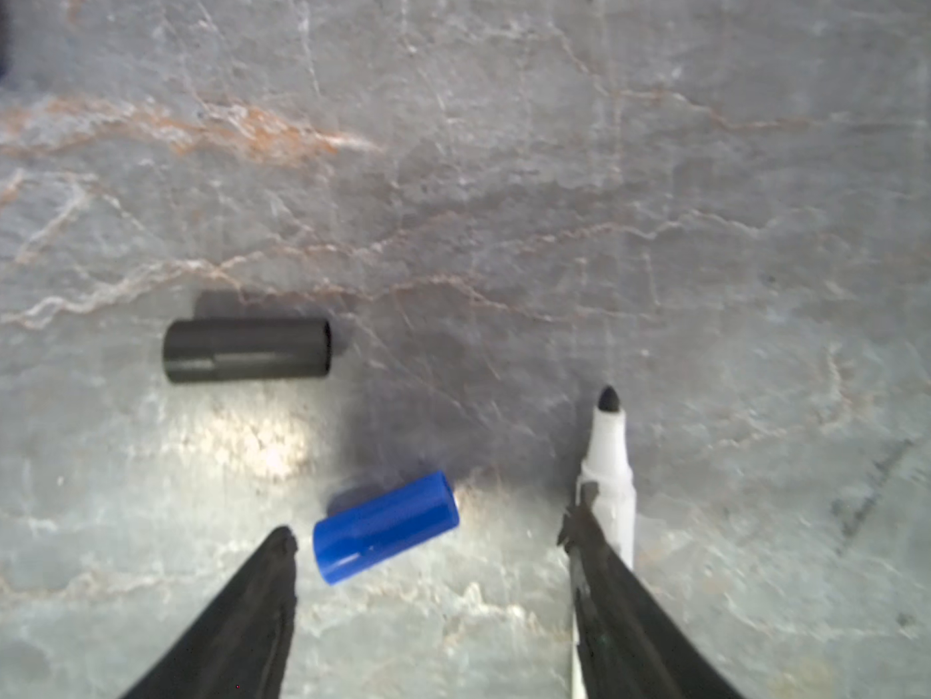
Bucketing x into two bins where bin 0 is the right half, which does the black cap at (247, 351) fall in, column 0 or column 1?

column 1

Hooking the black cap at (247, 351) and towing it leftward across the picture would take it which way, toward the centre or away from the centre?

away from the centre

